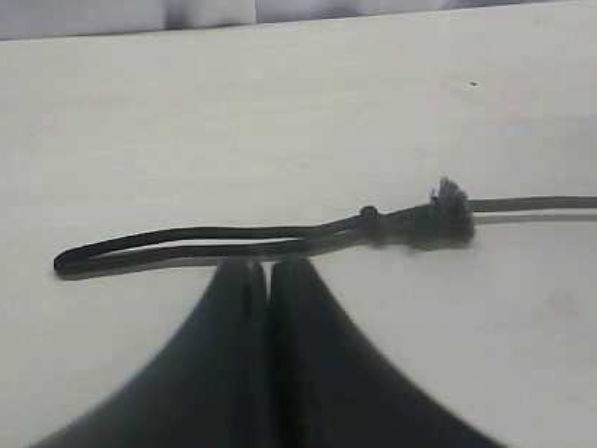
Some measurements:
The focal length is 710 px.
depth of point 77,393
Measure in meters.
0.346 meters or so.

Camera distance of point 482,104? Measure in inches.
Somewhere near 21.8 inches.

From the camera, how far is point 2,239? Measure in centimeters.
Estimated at 43.3 centimeters.

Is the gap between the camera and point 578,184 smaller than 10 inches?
no

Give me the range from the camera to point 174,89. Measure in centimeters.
Looks like 58.1 centimeters.

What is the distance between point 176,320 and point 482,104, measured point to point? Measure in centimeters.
That's roughly 30.5 centimeters.

